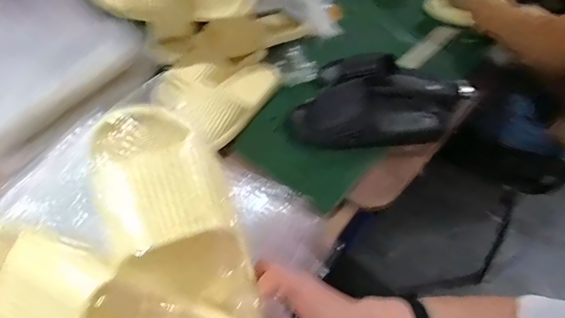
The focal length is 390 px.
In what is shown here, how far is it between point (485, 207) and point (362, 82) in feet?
3.145

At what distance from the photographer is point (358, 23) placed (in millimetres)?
1023

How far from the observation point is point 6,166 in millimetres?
673

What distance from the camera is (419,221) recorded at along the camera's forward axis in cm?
142.7

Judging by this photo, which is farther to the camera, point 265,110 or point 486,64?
point 486,64

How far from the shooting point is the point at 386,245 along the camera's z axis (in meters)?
1.429

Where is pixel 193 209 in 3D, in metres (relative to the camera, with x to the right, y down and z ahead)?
(-0.075, 0.042, 0.327)

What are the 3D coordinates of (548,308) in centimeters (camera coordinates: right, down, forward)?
(29.4, 16.5, 43.0)

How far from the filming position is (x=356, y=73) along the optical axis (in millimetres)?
742

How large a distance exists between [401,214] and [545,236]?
0.500 metres

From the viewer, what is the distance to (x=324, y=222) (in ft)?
1.870

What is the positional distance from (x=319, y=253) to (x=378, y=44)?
2.228 feet

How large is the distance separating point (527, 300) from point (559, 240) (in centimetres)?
114.7

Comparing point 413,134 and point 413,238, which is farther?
point 413,238

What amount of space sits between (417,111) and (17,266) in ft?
2.119

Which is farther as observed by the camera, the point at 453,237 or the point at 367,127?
the point at 453,237

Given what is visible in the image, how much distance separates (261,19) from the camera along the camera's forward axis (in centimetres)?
92.0

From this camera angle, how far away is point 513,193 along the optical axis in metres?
1.371

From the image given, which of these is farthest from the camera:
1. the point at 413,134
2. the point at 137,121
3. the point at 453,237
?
the point at 453,237

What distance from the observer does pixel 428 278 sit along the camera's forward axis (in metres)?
1.424

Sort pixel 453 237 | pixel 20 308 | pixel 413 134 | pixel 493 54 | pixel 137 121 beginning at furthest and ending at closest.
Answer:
1. pixel 453 237
2. pixel 493 54
3. pixel 413 134
4. pixel 137 121
5. pixel 20 308

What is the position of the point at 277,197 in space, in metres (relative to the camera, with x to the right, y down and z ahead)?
(-0.008, 0.057, 0.572)

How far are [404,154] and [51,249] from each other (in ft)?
1.862
